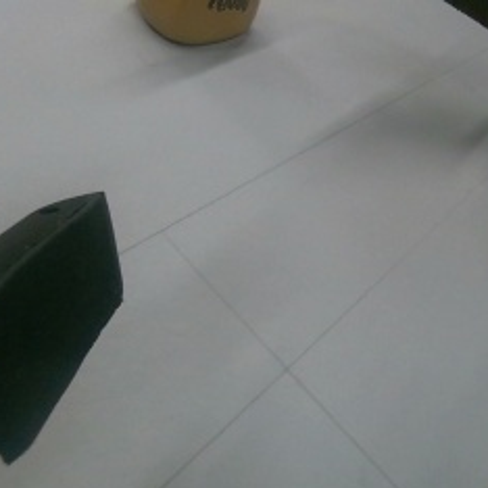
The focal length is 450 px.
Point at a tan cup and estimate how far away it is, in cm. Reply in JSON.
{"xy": [217, 21], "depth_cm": 29.7}
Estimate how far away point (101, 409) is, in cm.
17.7
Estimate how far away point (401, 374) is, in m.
0.23
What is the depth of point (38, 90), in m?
0.25
